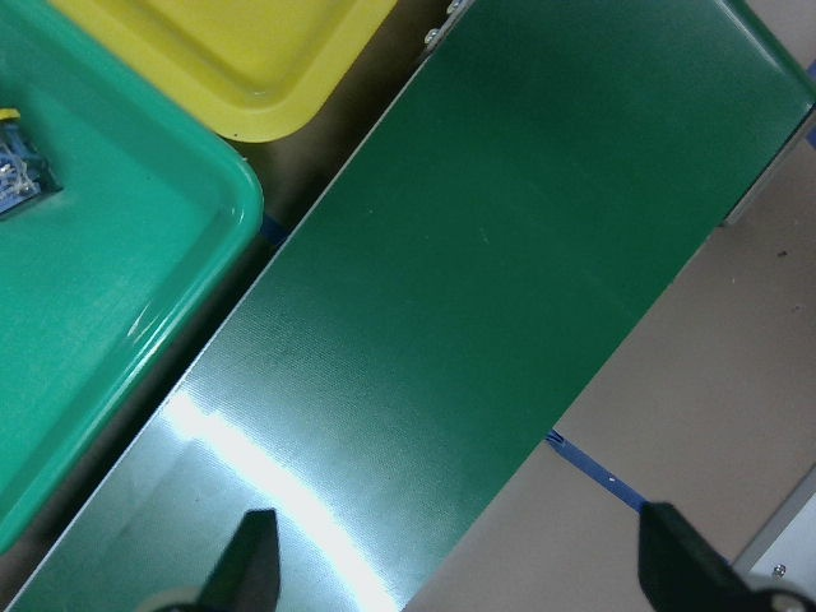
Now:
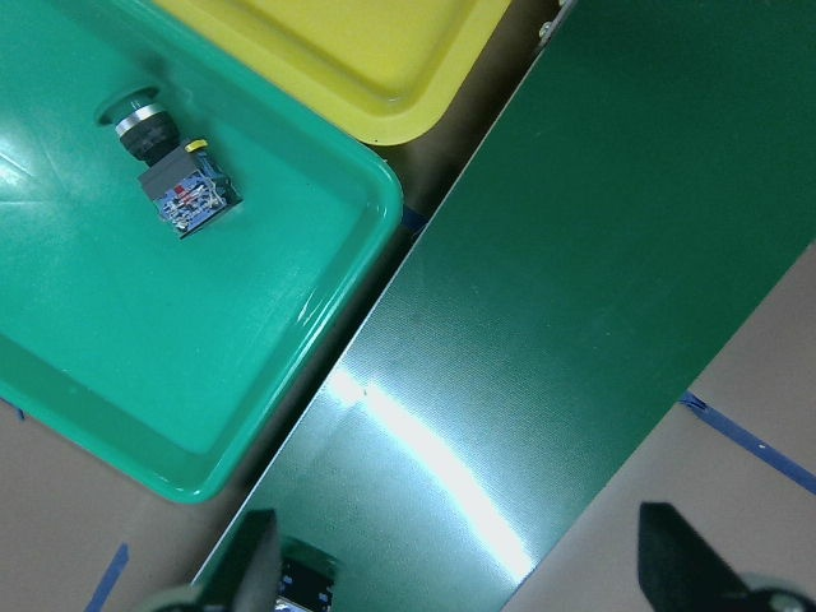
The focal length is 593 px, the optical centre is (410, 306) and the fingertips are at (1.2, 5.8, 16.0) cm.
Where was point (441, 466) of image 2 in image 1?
[293, 504]
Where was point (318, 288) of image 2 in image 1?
[154, 301]
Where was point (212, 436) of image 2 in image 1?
[5, 476]
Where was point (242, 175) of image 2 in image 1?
[65, 158]
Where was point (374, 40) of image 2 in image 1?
[241, 26]
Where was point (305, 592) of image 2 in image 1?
out of view
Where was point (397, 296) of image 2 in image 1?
[247, 314]
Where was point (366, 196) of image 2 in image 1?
[220, 198]
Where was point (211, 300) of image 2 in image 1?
[14, 308]
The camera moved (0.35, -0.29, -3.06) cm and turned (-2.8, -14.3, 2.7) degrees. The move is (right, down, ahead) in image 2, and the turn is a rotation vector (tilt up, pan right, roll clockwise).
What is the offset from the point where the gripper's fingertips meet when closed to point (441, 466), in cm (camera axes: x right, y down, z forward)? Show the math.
Same point in image 1: (293, 504)
Lens distortion: small
Corrected for the turn = (293, 504) rotated by (2.8, 14.3, -2.7) degrees = (452, 471)
Shift in x = 452 − 441 = 11 px
Pixels from centre = 452 − 410 = 42 px
Depth = (focal length × move right − pixels from centre × move ahead) ÷ shift = (593 × 0.35 − 42 × (-3.06)) ÷ 11 = (207.55 − (-128.52)) ÷ 11 = 336.07 ÷ 11 = 30.6 cm
Right of the camera = (x − centre x) × depth ÷ focal length = (441 − 410) × 30.6 ÷ 593 = 1.6 cm
Down from the camera = (y − centre y) × depth ÷ focal length = (466 − 306) × 30.6 ÷ 593 = 8.3 cm
Offset = (right, down, depth) − fingertips = (1.6, 8.3, 30.6) − (1.2, 5.8, 16.0) = (0.4, 2.5, 14.6) cm
Would the fingertips close on that exact spot? no
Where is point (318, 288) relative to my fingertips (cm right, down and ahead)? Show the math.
Same point in image 1: (154, 301)
Lens distortion: small
Corrected for the turn = (154, 301) rotated by (2.8, 14.3, -2.7) degrees = (315, 281)
Shift in y = 281 − 288 = -7 px, too small to triangulate
Estimated depth ≈ 34.9 cm
Right of the camera = (x − centre x) × depth ÷ focal length = (318 − 410) × 34.9 ÷ 593 = -5.4 cm
Down from the camera = (y − centre y) × depth ÷ focal length = (288 − 306) × 34.9 ÷ 593 = -1.1 cm
Offset = (right, down, depth) − fingertips = (-5.4, -1.1, 34.9) − (1.2, 5.8, 16.0) = (-6.6, -6.9, 18.9) cm
Would the fingertips close on that exact spot? no
